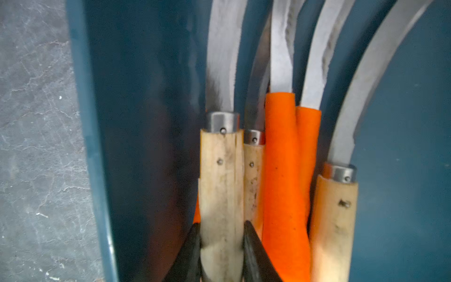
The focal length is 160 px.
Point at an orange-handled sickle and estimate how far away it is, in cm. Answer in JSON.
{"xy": [307, 115], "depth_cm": 9.2}
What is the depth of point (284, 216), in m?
0.087
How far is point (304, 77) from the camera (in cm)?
9.6
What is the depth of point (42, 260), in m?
0.180
